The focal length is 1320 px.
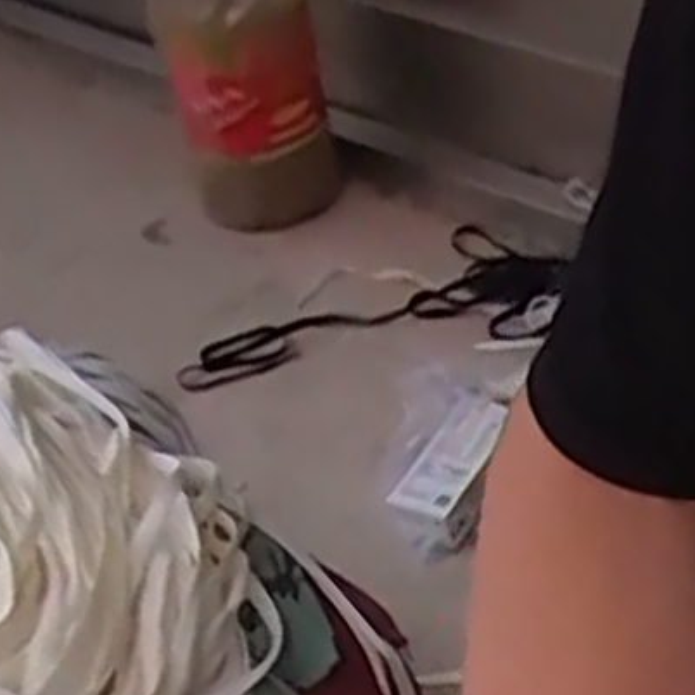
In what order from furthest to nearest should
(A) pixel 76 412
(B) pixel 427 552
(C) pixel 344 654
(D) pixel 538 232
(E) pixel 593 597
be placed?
(D) pixel 538 232, (B) pixel 427 552, (A) pixel 76 412, (C) pixel 344 654, (E) pixel 593 597

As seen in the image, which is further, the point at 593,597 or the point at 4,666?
the point at 4,666

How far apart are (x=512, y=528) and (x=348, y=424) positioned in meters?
0.818

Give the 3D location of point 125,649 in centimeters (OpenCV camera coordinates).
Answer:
(-8.4, 11.5, 50.4)

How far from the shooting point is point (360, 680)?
0.601m

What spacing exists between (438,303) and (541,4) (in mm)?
288

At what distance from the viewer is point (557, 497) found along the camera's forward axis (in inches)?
12.90

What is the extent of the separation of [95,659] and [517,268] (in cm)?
84.2

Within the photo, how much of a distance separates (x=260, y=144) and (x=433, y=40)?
0.253m

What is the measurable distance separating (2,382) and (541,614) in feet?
1.286

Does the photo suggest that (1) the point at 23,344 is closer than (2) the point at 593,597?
No

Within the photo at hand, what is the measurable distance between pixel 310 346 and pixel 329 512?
27.7 centimetres

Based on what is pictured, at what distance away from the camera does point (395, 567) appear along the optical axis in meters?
1.006

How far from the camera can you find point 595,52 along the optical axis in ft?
3.946

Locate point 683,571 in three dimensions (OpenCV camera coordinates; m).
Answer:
(0.082, 0.054, 0.314)

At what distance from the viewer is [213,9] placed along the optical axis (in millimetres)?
1265

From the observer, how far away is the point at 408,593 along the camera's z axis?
39.30 inches

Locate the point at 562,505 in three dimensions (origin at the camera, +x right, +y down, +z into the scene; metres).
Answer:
(0.054, 0.039, 0.326)

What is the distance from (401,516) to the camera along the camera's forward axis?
100.9 centimetres

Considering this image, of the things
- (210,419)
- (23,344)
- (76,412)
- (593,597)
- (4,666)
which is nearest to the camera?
(593,597)

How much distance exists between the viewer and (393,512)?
3.456 ft

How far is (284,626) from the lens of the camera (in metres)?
0.568

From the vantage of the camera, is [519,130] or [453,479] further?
[519,130]
